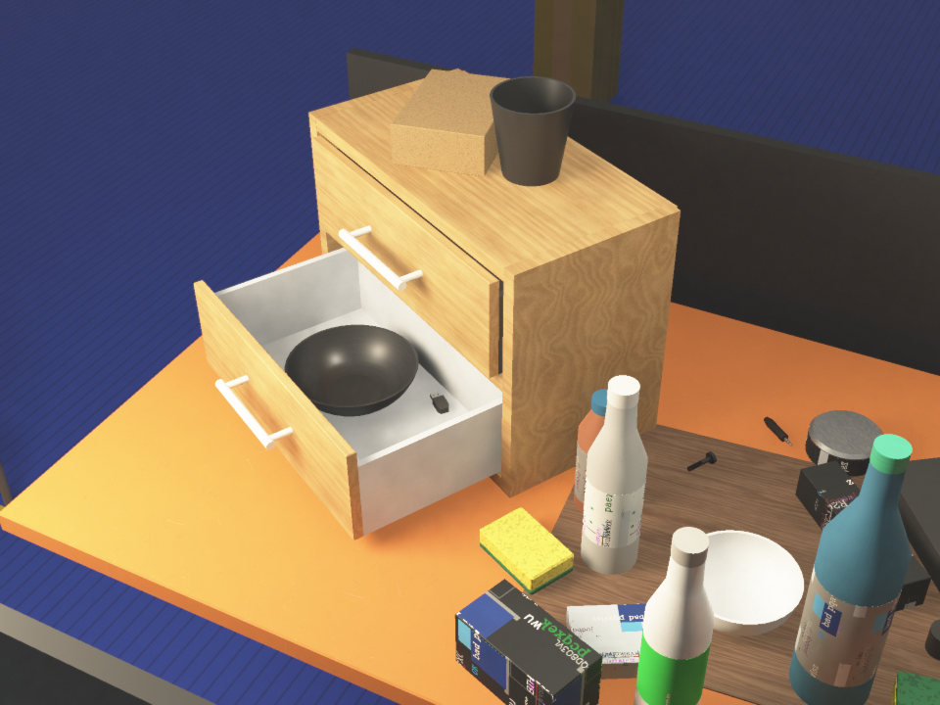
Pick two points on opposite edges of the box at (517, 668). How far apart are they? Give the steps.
Real span ~ 9.2 cm
Endpoints: (496, 696), (556, 621)
Apparent span = sqrt((556 - 496)**2 + (696 - 621)**2) = 96 px
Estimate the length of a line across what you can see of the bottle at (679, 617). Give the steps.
Real span ~ 5.9 cm
Endpoints: (644, 613), (713, 622)
Apparent span = sqrt((713 - 644)**2 + (622 - 613)**2) = 70 px
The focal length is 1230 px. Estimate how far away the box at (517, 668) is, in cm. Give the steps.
Depth = focal length * real span / apparent span = 1230 * 9.2 / 96 = 117.9 cm
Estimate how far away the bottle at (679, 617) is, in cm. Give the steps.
Depth = focal length * real span / apparent span = 1230 * 5.9 / 70 = 103.7 cm
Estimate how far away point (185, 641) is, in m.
2.415
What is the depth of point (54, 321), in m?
3.260
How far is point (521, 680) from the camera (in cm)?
111.9
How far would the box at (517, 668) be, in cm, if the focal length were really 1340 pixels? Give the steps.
Depth = focal length * real span / apparent span = 1340 * 9.2 / 96 = 128.4 cm
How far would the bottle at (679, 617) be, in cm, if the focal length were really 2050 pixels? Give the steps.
Depth = focal length * real span / apparent span = 2050 * 5.9 / 70 = 172.8 cm
